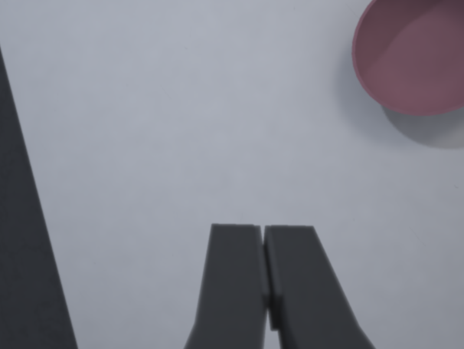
Q1. Where does the bowl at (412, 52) sit laterally compared with the fingertips?
A1. To line the gripper up with the bowl, it needs to move 17.1 centimeters right.

Q2. what move, relative to the hand itself, reaches the spot at (456, 319)
A2. To bring the fingertips to the spot at (456, 319), the gripper must move 21.9 centimeters right, 24.4 centimeters down and 18.1 centimeters forward.

Q3. Camera view: the spot at (414, 169) left or right of the gripper?
A3. Horizontally, the spot at (414, 169) is offset from the gripper to the right.

Q4. Determine whether the spot at (254, 217) is within 65 centimeters of the end-effector fingertips.
A4. yes

